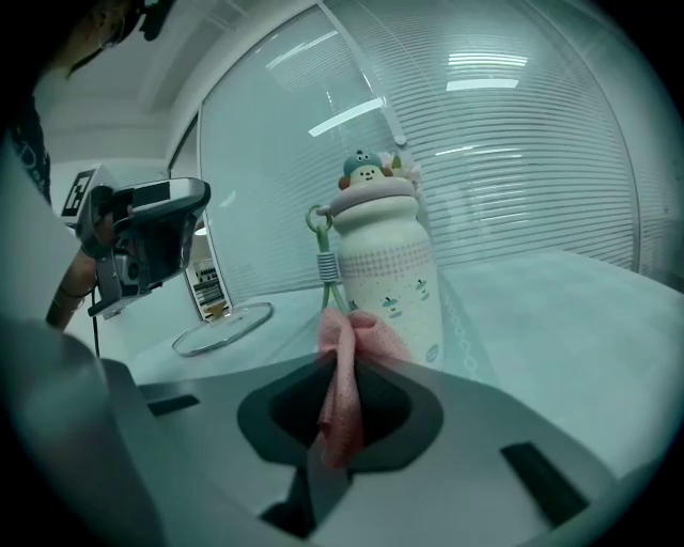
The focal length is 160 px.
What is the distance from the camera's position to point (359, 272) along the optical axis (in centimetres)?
10.3

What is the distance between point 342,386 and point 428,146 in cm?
55.9

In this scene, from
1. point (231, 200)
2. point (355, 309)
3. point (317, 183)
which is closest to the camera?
point (355, 309)

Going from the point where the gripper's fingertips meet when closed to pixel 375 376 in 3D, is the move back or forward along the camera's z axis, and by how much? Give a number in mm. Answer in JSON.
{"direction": "back", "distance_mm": 30}

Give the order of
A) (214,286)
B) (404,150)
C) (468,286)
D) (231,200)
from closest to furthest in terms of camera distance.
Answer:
(468,286) → (404,150) → (231,200) → (214,286)

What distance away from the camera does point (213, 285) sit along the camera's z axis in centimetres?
199.9

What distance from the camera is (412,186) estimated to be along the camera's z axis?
0.101 meters

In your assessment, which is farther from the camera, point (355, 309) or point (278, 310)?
point (278, 310)

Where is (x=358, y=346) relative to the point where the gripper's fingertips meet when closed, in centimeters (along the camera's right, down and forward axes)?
(1.7, -0.2, 0.0)

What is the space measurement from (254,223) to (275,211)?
0.140m

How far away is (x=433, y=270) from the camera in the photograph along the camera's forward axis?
0.344ft

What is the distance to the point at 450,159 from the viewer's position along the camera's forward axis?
13.59 inches

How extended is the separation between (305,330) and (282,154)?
64.7 centimetres

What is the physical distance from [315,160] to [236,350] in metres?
0.599

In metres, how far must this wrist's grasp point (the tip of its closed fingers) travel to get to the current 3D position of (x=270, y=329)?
0.272

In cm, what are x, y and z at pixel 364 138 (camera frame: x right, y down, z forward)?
(6.3, -42.3, 41.5)

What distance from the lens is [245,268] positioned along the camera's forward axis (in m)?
0.767

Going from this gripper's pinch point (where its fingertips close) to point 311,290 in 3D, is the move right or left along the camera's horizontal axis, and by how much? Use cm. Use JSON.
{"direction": "left", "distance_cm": 11.9}

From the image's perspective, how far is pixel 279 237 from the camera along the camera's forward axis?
2.072 feet

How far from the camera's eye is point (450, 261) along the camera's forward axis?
16.54 inches

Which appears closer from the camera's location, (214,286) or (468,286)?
(468,286)

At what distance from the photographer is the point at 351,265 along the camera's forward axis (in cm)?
10.6

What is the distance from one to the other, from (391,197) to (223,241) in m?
1.011

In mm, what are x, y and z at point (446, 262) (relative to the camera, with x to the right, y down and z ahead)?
(295, -33, 425)

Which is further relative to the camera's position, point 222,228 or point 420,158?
point 222,228

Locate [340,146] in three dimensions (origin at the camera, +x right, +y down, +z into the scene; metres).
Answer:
(-0.014, -0.417, 0.450)

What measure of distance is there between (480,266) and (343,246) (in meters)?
0.447
